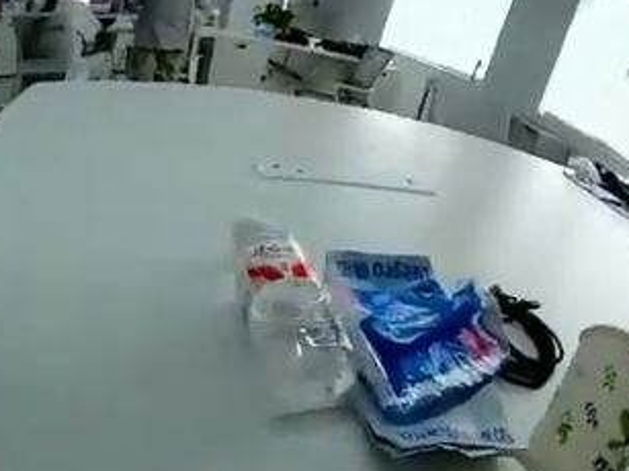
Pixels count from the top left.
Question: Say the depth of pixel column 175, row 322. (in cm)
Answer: 29

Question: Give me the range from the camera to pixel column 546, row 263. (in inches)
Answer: 23

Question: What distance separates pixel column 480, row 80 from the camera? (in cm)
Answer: 319

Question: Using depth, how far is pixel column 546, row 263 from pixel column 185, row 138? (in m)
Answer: 0.57

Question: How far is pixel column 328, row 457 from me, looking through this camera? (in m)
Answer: 0.22

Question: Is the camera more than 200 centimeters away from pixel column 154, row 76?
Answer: yes

